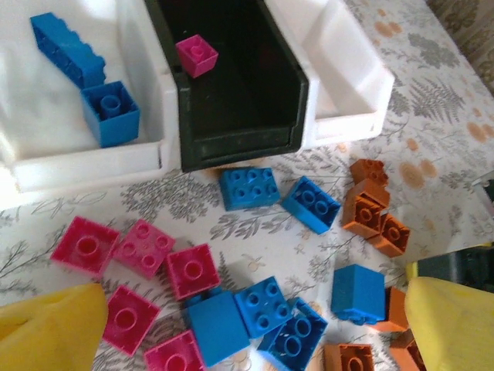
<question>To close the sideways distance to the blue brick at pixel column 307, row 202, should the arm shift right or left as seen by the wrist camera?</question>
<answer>right</answer>
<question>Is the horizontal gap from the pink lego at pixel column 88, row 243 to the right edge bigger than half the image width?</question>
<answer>yes</answer>
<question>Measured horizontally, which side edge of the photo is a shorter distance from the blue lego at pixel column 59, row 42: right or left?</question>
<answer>left</answer>
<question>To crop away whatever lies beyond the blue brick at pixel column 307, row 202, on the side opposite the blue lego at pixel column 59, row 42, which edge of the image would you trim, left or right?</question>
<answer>right</answer>
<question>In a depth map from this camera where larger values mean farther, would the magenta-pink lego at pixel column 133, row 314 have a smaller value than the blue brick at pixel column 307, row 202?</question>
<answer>yes</answer>
